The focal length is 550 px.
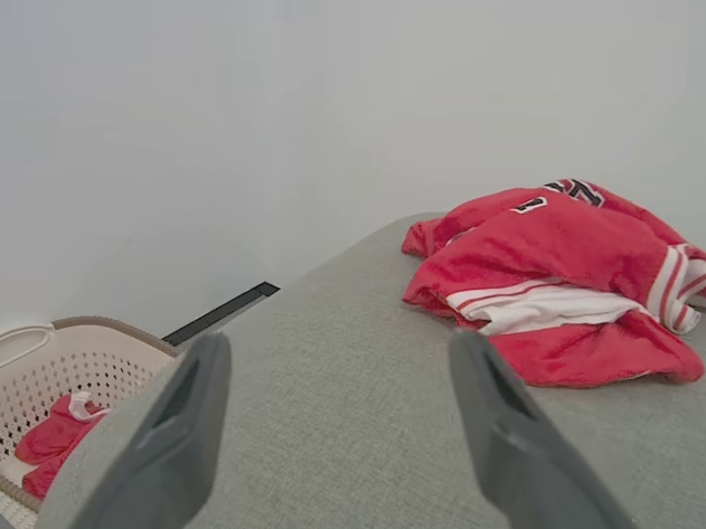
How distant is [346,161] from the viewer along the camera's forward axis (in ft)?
2.983

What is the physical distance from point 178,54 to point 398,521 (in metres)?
0.728

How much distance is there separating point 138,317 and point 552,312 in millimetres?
719

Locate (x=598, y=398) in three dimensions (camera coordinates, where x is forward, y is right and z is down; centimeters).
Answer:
(33.3, 14.7, 8.1)

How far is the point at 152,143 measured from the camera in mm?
805

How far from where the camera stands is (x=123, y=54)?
0.718 meters

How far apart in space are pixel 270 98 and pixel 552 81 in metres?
0.493

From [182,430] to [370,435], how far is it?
0.807 feet

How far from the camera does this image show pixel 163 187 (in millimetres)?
853

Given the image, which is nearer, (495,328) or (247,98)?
(495,328)

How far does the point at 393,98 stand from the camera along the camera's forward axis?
82.2 centimetres

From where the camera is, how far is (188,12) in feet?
2.554

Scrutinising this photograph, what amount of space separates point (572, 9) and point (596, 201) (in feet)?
1.130

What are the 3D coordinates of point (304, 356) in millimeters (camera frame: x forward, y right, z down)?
(375, -33, 62)

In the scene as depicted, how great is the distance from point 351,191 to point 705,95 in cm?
50.7

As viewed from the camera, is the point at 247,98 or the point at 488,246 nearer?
the point at 488,246

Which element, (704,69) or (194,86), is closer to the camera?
(704,69)

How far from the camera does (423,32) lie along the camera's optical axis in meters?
0.761

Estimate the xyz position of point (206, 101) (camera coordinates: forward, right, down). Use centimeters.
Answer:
(86.3, -23.0, -25.7)

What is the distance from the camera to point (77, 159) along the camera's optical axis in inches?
28.11

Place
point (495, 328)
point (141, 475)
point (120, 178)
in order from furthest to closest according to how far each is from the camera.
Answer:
1. point (120, 178)
2. point (495, 328)
3. point (141, 475)

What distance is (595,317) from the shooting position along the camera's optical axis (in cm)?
38.0

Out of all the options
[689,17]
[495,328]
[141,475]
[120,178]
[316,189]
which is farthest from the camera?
[316,189]
